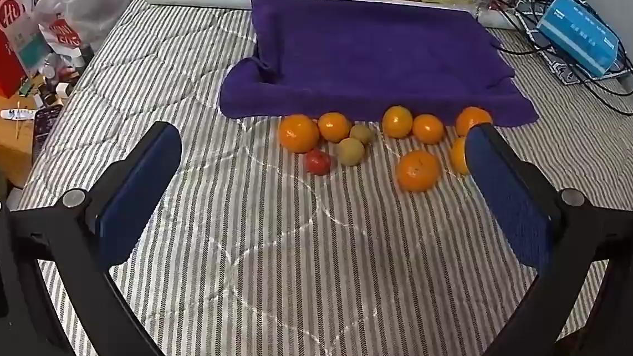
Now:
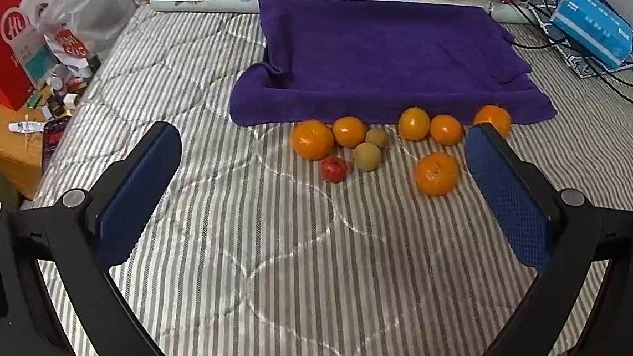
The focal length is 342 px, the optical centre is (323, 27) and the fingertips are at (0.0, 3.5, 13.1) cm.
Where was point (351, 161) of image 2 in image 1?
[335, 156]
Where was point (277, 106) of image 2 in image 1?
[267, 101]
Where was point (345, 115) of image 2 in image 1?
[330, 110]
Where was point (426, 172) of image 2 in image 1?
[408, 169]
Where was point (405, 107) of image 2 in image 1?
[389, 105]
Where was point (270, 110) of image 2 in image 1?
[259, 105]
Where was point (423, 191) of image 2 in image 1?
[404, 187]
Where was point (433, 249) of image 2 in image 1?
[412, 243]
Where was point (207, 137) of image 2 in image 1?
[196, 127]
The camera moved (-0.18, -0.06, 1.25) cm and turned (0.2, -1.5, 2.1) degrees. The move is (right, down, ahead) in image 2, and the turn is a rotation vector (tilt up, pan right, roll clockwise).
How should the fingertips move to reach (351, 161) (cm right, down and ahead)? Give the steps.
Same point in image 1: (335, 156)
Lens distortion: small
With the camera's turn undone = (335, 156) rotated by (-0.2, 1.5, -2.1) degrees = (349, 157)
Shift in y = 157 - 161 = -4 px, too small to triangulate
Depth by eye: about 32.3 cm
Right of the camera: about 2.8 cm
Down from the camera: about 13.5 cm
Offset = (right, down, depth) - fingertips = (2.8, 13.5, 32.3) - (0.0, 3.5, 13.1) = (2.8, 10.0, 19.2) cm
Between the fingers? no
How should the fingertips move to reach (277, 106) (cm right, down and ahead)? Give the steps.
Same point in image 1: (267, 101)
Lens distortion: small
With the camera's turn undone = (267, 101) rotated by (-0.2, 1.5, -2.1) degrees = (279, 104)
Shift in x = 279 - 277 = 2 px, too small to triangulate
Depth by eye: about 35.2 cm
Right of the camera: about -4.8 cm
Down from the camera: about 8.4 cm
Offset = (right, down, depth) - fingertips = (-4.8, 8.4, 35.2) - (0.0, 3.5, 13.1) = (-4.8, 4.9, 22.1) cm
Between the fingers? no
